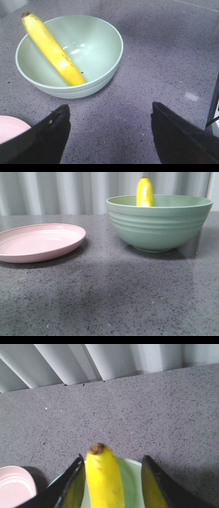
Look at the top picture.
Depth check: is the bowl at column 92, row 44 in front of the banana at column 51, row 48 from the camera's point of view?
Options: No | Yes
No
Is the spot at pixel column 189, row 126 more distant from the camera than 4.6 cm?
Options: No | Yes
Yes
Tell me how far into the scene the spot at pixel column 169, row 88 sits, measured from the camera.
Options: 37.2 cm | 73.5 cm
37.2 cm
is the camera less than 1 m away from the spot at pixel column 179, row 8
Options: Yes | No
Yes
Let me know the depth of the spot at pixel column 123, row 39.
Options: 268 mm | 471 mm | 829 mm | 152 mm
471 mm
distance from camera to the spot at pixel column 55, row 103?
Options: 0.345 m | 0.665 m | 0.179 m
0.345 m
